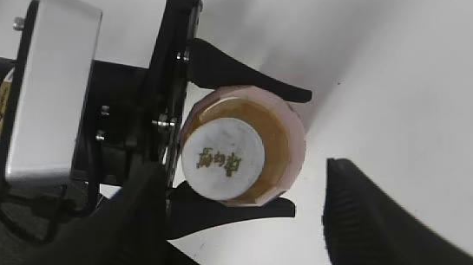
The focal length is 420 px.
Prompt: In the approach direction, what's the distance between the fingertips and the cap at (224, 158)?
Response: 3.8 cm

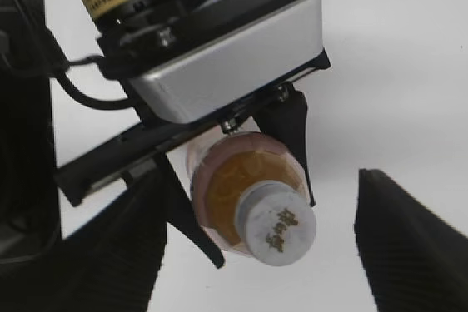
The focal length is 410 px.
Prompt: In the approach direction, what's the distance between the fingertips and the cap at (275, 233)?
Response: 2.7 cm

